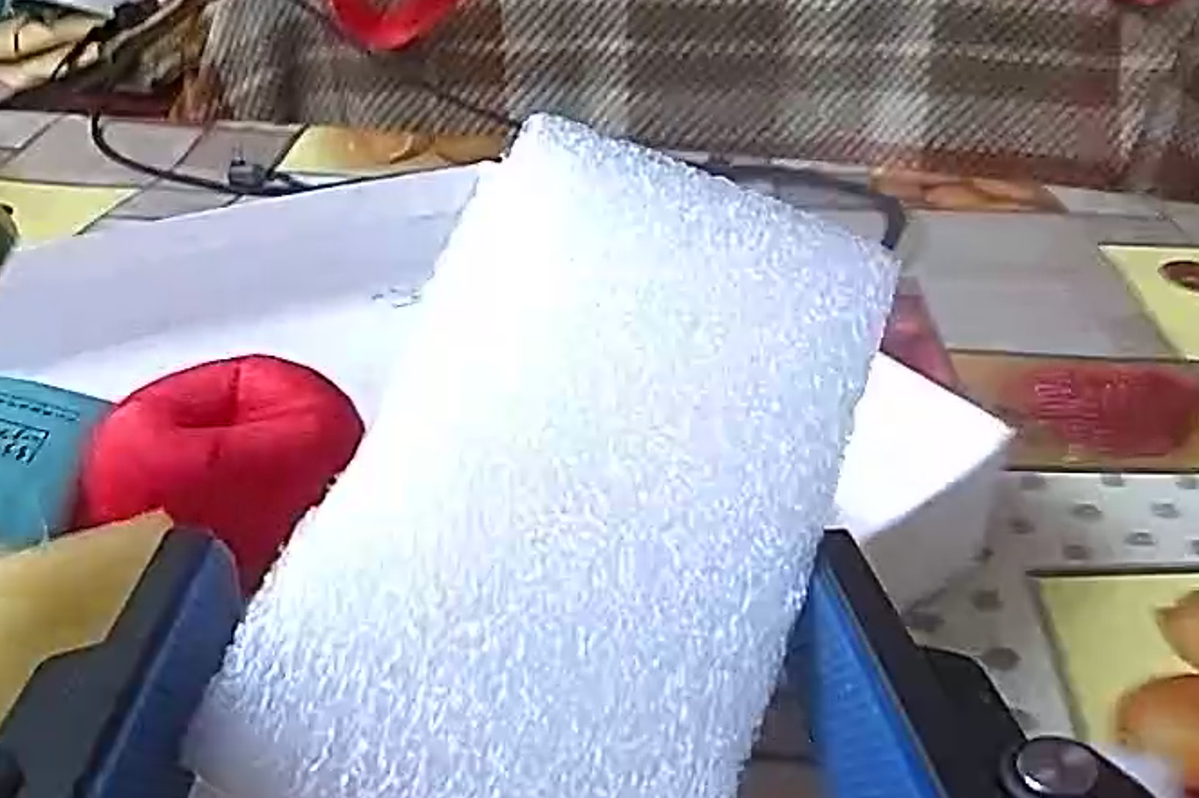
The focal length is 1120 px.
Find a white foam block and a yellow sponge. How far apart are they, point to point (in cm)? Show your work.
White foam block: at (504, 672), depth ≈ 9.6 cm
Yellow sponge: at (2, 614), depth ≈ 19.3 cm
Gap in the image plane ≈ 10.3 cm
Depth gap = 19.3 - 9.6 = 9.7 cm
Straight-line distance = sqrt(gap in the image plane^2 + depth gap^2) = sqrt(10.3^2 + 9.7^2) = 14.1 cm
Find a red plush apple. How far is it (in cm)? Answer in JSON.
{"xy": [233, 452], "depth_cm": 23.0}
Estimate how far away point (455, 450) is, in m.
0.11
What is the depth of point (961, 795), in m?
0.07
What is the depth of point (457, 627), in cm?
9.9
